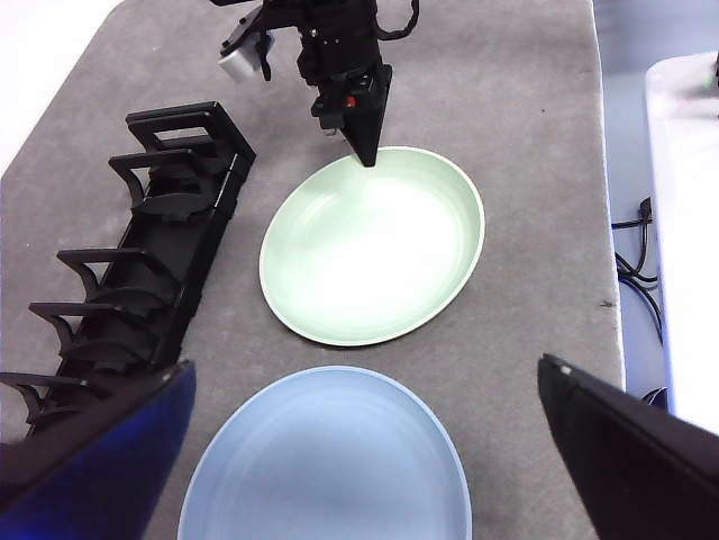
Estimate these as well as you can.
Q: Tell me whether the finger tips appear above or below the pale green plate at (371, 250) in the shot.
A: In the shot, the finger tips are below the pale green plate at (371, 250).
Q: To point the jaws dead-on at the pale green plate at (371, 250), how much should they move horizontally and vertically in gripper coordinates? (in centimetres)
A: Move the gripper 0.3 cm to the right and 6.9 cm down.
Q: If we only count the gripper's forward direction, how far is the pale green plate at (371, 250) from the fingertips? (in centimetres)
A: Something like 31.4 cm.
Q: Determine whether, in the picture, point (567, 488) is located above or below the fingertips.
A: Point (567, 488) appears below the fingertips in the picture.
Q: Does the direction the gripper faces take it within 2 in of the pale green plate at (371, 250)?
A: No.
